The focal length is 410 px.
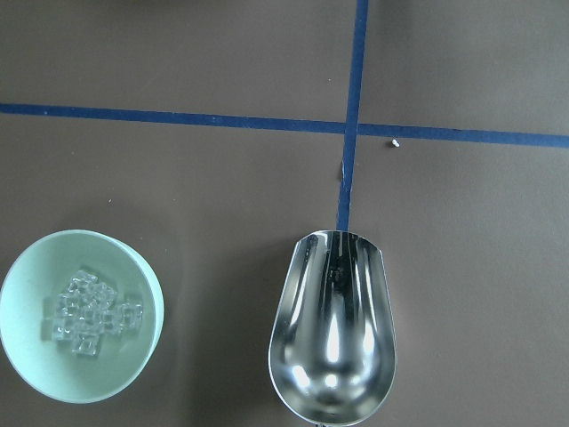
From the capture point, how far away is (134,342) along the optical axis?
36.3 cm

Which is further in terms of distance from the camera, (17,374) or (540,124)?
(17,374)

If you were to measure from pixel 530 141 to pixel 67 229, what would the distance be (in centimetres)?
41.6

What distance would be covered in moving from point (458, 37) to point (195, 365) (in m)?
0.364

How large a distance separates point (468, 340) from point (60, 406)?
371 mm

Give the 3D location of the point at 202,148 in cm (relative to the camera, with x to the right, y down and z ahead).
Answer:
(-7.5, -5.8, 37.1)

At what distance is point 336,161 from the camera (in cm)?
35.7

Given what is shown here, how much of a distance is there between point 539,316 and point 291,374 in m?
0.208

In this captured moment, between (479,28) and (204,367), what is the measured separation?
37.8cm

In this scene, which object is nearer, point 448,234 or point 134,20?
point 448,234

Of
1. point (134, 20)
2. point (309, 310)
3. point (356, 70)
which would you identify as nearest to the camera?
point (309, 310)

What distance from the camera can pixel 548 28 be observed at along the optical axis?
34.0 centimetres

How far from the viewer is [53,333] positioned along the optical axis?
1.195 ft

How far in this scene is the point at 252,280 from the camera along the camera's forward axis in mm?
363

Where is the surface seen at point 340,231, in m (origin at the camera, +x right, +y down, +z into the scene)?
(0.046, 0.017, 0.348)

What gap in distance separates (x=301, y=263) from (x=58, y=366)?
227mm

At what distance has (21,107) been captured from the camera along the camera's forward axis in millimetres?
392

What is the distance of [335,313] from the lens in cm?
33.0

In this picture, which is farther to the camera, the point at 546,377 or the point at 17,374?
the point at 17,374

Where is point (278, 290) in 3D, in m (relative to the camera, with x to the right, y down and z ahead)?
(-0.006, 0.069, 0.360)

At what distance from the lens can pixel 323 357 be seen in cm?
32.8

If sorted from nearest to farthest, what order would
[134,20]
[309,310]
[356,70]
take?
[309,310]
[356,70]
[134,20]

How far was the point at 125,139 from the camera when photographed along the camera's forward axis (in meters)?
0.380
